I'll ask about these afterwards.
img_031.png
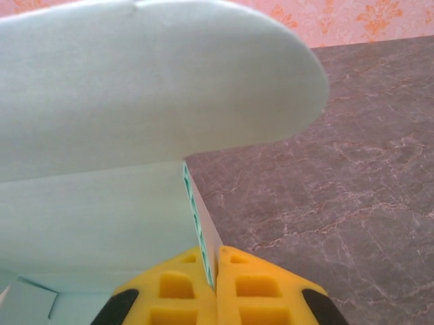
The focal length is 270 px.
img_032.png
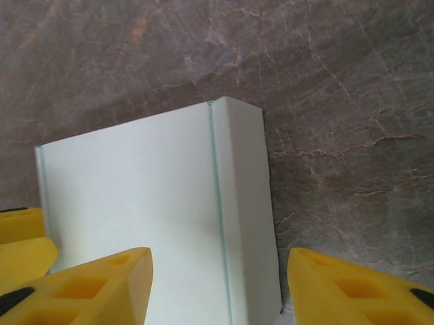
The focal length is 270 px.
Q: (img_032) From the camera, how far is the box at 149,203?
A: 0.128 m.
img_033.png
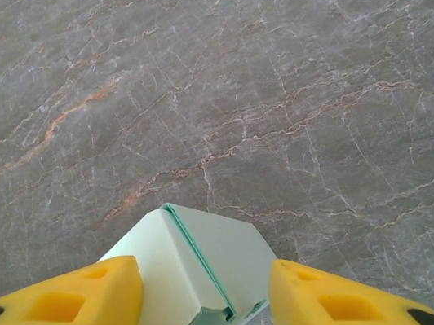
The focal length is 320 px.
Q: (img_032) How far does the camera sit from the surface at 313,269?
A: 0.074 m, roughly.
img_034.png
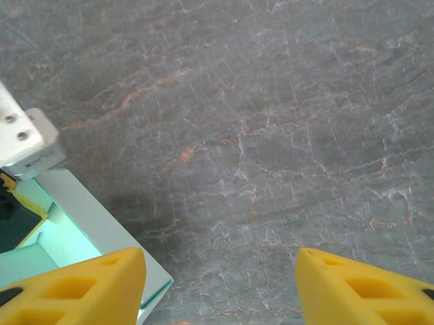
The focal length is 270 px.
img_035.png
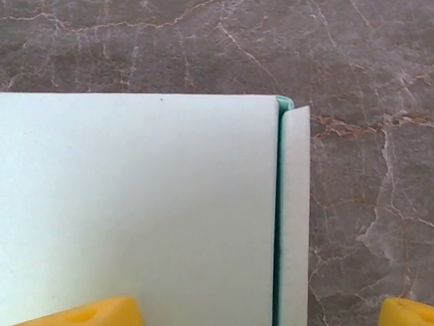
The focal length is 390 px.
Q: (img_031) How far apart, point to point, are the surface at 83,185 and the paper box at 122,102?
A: Close to 0.037 m.
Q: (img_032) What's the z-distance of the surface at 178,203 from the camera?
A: 0.118 m, roughly.
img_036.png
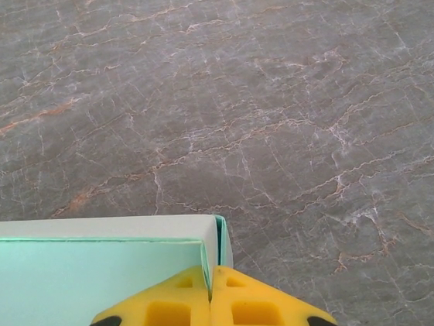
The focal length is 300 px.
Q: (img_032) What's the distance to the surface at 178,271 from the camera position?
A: Somewhere near 0.121 m.
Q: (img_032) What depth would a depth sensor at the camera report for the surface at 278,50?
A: 0.128 m.
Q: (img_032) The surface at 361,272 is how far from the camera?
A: Close to 0.072 m.
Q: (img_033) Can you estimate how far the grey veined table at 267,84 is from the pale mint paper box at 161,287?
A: About 0.157 m apart.
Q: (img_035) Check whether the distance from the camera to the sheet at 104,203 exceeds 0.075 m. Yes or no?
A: yes
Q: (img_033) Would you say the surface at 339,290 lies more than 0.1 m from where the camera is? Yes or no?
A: no
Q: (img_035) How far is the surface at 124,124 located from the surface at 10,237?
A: I get 0.041 m.
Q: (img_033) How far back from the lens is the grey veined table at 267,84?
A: I'd estimate 0.214 m.
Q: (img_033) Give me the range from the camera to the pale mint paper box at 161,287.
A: I'd estimate 0.095 m.
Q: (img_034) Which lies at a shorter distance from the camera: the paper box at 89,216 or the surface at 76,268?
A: Closer: the surface at 76,268
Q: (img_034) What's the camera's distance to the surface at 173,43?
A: I'd estimate 0.340 m.
